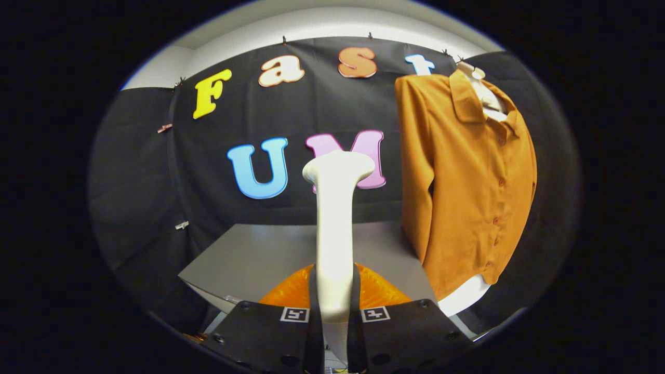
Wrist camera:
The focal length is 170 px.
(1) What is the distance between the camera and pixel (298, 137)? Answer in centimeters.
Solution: Approximately 72.1 cm
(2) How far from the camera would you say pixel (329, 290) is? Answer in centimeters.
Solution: Approximately 9.8 cm
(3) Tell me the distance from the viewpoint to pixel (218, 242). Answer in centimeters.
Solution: Approximately 38.3 cm
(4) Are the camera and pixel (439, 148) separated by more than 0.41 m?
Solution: No
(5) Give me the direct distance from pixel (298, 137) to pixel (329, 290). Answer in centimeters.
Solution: Approximately 74.3 cm
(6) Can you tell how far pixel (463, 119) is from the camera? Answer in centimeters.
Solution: Approximately 21.2 cm
